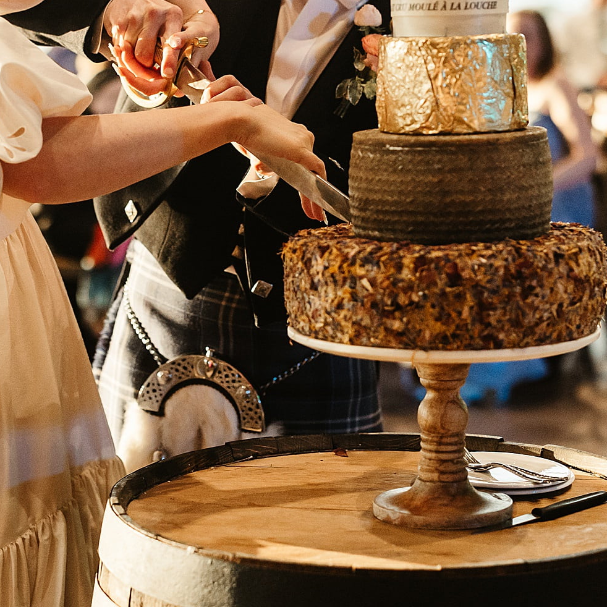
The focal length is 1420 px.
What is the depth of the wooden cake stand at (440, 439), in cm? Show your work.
Endpoints: (288, 329), (599, 335)
Physical span ≈ 29.6 cm
Apparent span = √((599 − 288)² + (335 − 329)²) = 311 px
Distance = focal length × physical span ÷ apparent span = 1420 × 29.6 ÷ 311 = 135.2 cm
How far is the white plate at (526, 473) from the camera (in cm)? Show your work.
Endpoints: (467, 466), (574, 479)
Physical span ≈ 11.2 cm
Apparent span = √((574 − 467)² + (479 − 466)²) = 108 px
Distance = focal length × physical span ÷ apparent span = 1420 × 11.2 ÷ 108 = 147.3 cm
